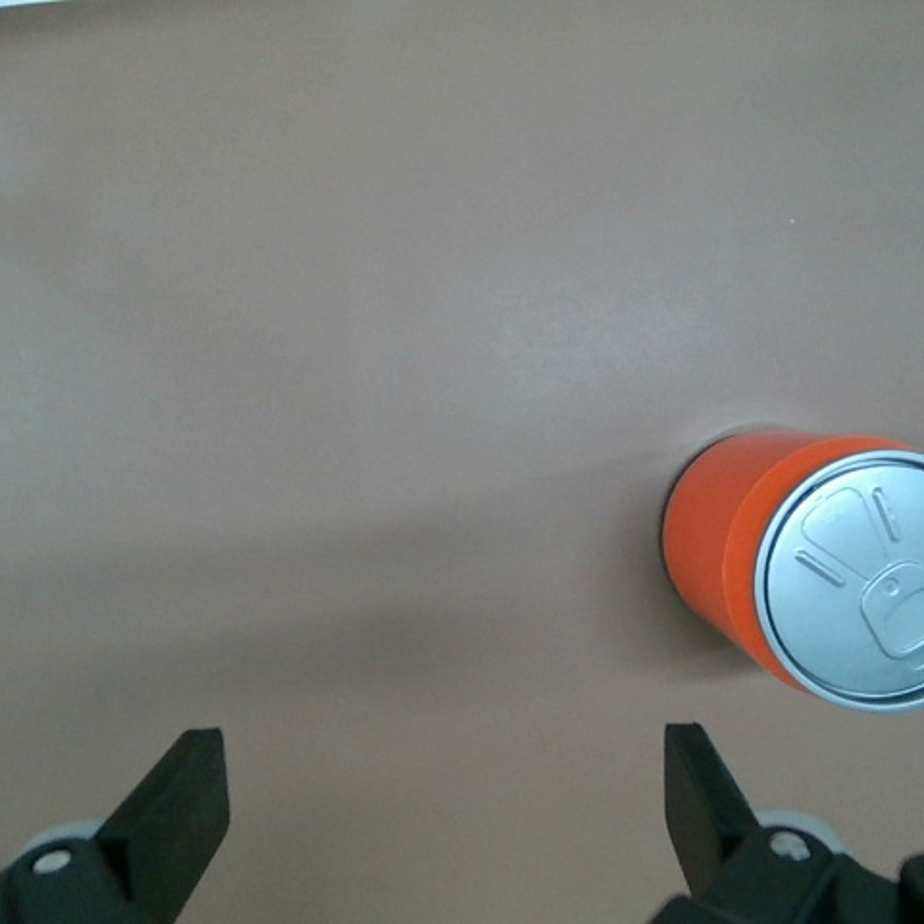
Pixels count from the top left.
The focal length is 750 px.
lateral correction for the can seen at column 851, row 559: right
distance camera to the can seen at column 851, row 559: 18 inches
